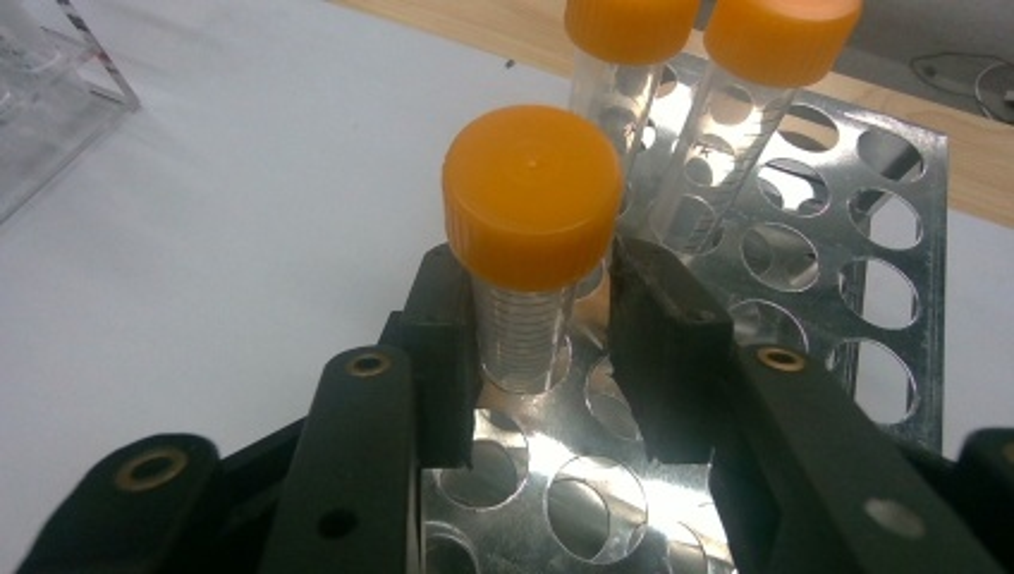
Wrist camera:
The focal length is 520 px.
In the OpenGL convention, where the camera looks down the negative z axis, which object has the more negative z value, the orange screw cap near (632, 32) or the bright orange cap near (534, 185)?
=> the orange screw cap
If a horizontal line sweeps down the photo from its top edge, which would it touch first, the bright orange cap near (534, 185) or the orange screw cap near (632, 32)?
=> the orange screw cap
